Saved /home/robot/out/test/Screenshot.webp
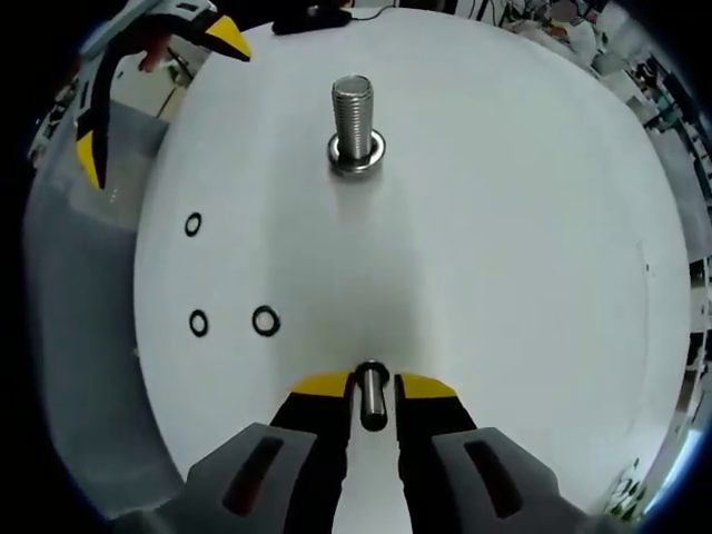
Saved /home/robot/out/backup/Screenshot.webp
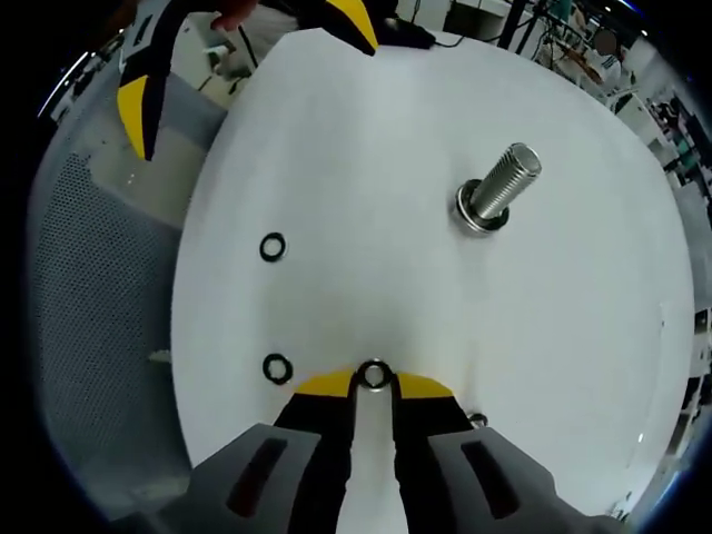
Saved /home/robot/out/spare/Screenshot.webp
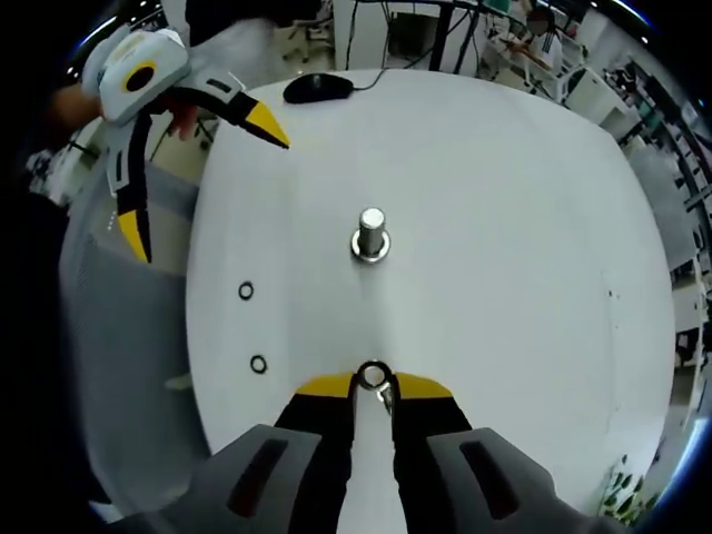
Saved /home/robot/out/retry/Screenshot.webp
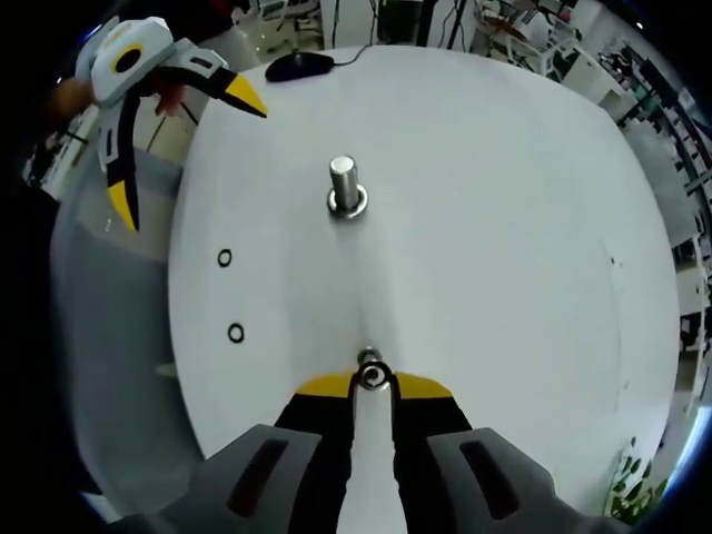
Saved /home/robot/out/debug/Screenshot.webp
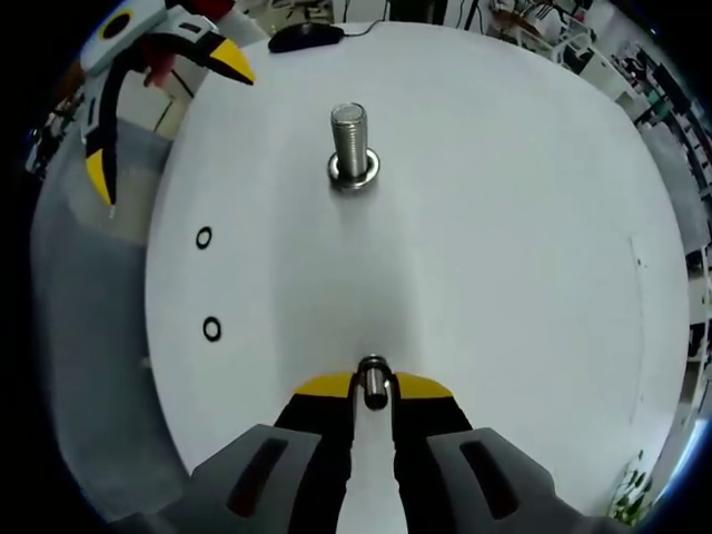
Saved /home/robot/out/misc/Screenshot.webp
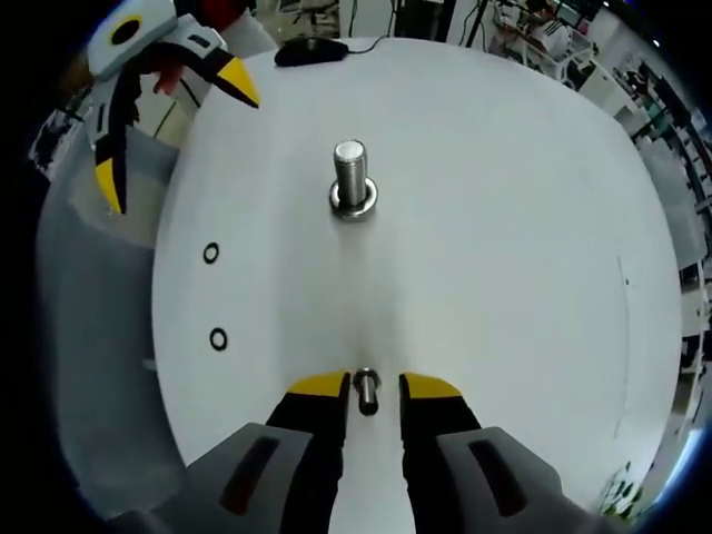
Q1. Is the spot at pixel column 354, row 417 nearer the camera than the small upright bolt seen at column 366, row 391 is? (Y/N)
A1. N

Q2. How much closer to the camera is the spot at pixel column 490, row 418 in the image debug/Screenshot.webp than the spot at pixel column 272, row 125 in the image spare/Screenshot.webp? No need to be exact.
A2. 3cm

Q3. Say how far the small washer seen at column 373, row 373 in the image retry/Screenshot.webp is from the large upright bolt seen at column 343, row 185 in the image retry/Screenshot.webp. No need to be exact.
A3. 13cm

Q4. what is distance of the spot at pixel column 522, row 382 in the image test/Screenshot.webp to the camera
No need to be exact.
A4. 12cm

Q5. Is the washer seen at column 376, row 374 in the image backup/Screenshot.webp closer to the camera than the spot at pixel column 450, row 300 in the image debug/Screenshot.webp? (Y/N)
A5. Y

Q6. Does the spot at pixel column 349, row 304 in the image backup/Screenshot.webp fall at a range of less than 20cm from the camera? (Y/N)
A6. Y

